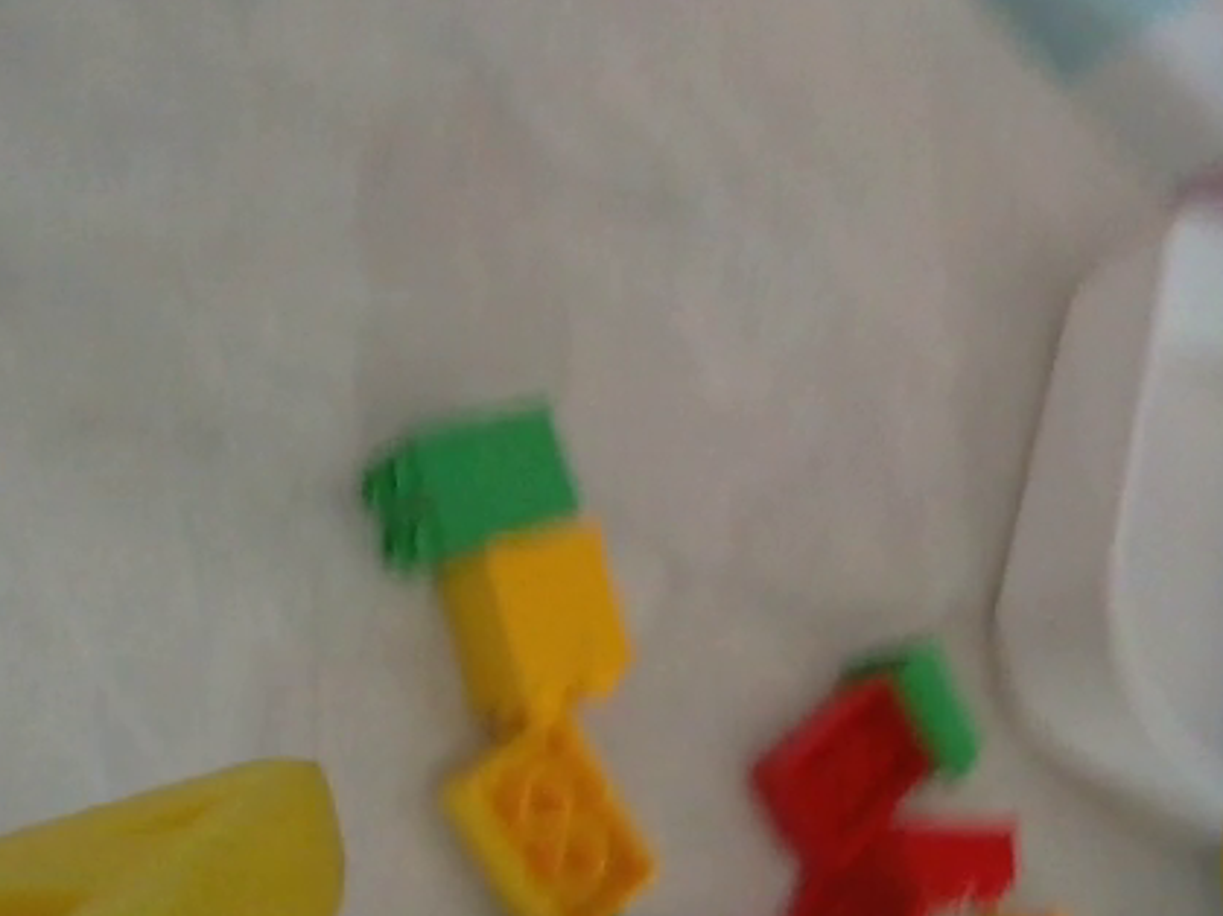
More than 47 mm wide: is that true of the green plastic brick at pixel <468, 482>?
no
how big is the green plastic brick at pixel <468, 482> lengthwise
(Unit: millimeters)
48
